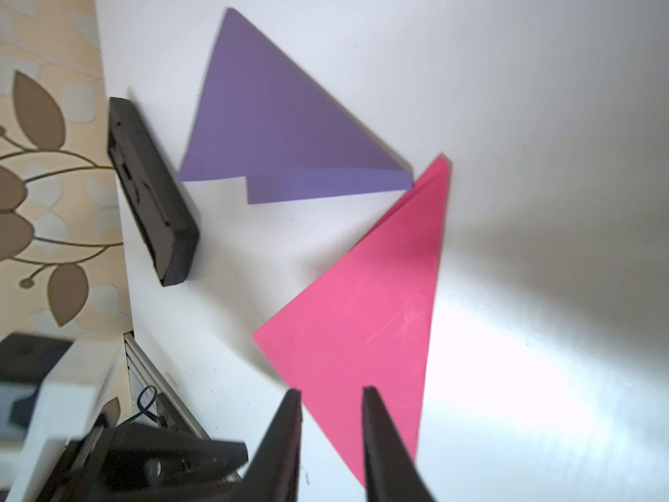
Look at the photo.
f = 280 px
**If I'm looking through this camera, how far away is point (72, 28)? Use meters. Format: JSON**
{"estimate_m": 0.466}

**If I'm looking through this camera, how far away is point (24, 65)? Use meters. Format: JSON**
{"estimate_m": 0.434}

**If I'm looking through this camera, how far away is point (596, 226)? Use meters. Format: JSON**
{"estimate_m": 0.099}

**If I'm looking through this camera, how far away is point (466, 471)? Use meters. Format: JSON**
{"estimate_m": 0.142}

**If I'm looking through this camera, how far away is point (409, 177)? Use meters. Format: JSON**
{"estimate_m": 0.136}

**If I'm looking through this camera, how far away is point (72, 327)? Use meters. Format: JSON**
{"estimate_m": 0.546}

